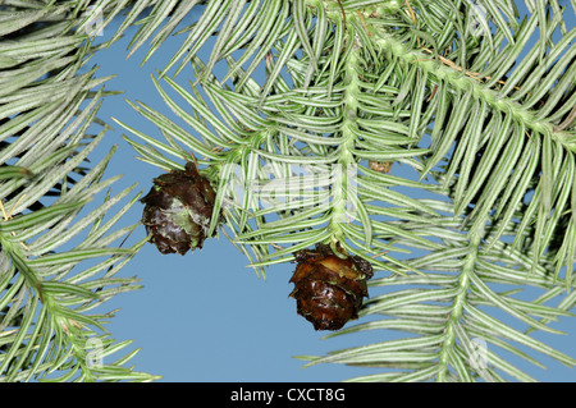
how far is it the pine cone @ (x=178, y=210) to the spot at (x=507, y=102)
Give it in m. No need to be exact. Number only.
0.12
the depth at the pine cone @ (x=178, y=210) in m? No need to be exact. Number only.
0.34
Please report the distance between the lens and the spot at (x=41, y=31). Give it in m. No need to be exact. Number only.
0.34
